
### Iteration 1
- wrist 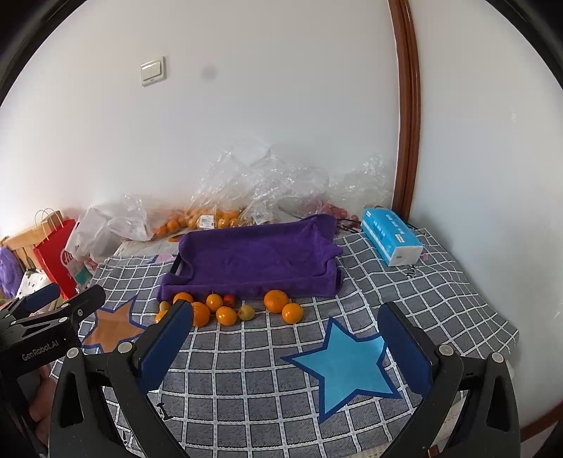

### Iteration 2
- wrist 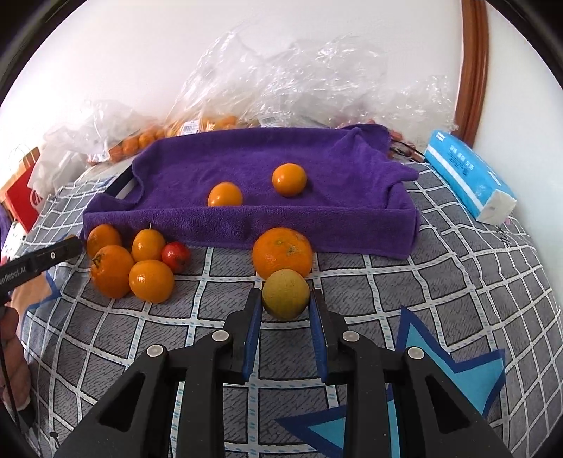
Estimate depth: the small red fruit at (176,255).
The depth is 14.7 centimeters.
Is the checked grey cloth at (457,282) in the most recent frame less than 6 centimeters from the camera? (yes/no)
No.
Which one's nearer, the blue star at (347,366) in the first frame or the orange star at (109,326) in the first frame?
The blue star, I think.
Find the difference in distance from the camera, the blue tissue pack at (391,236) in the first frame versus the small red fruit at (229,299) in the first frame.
Just about 6.0 centimeters.
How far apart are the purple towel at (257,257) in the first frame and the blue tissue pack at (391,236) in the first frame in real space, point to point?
About 29.4 centimeters, straight-line.
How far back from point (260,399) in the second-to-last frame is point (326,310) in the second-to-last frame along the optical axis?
Roughly 12.8 centimeters farther from the camera.
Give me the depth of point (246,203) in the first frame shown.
It's 60.8 centimeters away.
